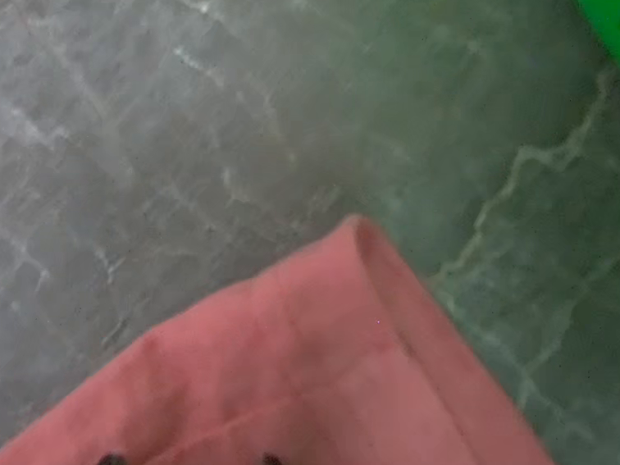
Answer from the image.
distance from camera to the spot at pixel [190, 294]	0.10m
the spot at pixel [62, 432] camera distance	0.10m
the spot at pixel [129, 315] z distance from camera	0.10m
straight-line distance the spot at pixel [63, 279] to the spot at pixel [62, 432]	0.03m
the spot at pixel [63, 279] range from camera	0.10m
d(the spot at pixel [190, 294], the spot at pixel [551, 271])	0.06m
